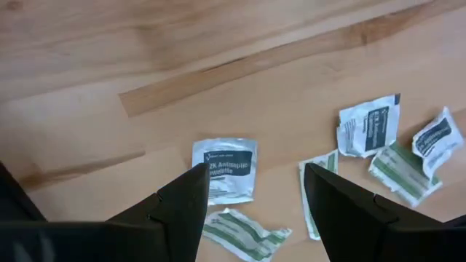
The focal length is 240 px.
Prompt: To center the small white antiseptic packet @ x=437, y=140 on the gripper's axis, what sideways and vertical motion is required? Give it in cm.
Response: Right: 16.7 cm, then down: 2.0 cm.

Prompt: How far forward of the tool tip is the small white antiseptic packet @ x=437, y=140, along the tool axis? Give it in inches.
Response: 3.6 in.

